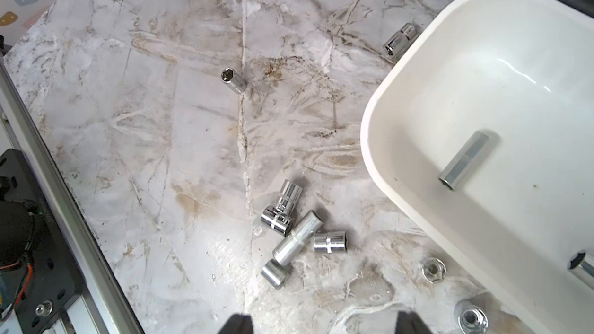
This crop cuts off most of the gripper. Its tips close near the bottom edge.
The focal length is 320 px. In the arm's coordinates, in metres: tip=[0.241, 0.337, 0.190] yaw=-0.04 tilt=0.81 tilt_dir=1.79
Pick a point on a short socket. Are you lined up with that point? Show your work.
Short socket: pixel (330, 243)
Spot straight below the gripper: (382, 286)
Offset right in the image ≈ -0.037 m
Offset up in the image ≈ 0.031 m
Image right, in the arm's axes = (cos(yaw), sin(yaw)) = (cos(-0.04), sin(-0.04)) = (0.999, -0.040)
Image up, in the arm's axes = (-sin(yaw), cos(yaw)) = (0.040, 0.999)
Move = offset right · image right + offset up · image up = -0.037 · (0.999, -0.040) + 0.031 · (0.040, 0.999) = (-0.036, 0.032) m
Goal = tip + move = (0.241, 0.337) + (-0.036, 0.032) = (0.205, 0.369) m
Length of the move = √((-0.036)² + 0.032²) = 0.048 m
Lined up (within 0.02 m)? 0.048 ≥ 0.02, so no
